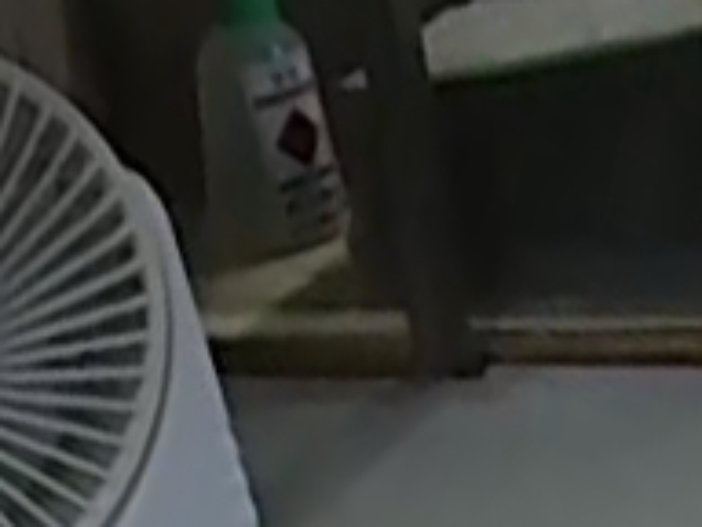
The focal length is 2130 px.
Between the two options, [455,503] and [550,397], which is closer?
[455,503]

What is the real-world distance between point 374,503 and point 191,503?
0.073 meters

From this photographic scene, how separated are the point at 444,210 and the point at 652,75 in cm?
9.7

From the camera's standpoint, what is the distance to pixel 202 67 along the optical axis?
3.176 feet

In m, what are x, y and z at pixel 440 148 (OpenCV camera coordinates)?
(0.034, -0.044, 0.809)

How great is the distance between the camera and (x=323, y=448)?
0.728 meters

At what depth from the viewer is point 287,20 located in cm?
96.5

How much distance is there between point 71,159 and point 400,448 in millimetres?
187

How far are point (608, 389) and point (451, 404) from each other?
5.7cm

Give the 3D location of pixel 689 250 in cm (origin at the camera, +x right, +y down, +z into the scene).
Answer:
(14.1, -0.6, 88.2)

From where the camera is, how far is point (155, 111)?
103.0 centimetres

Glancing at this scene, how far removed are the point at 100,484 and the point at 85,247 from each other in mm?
69

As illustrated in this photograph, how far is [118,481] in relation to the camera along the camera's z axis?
0.627 m

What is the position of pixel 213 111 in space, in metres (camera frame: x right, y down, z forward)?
(-0.061, -0.068, 0.969)

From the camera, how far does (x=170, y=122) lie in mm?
1016

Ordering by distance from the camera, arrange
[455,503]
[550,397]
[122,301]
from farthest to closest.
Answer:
1. [550,397]
2. [455,503]
3. [122,301]

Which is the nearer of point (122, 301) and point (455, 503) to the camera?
point (122, 301)

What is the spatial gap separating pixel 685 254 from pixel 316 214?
7.42 inches

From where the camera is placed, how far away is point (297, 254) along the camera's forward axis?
3.266ft

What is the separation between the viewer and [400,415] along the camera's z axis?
765mm

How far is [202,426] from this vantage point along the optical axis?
63.8cm

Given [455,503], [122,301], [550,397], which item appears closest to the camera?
[122,301]
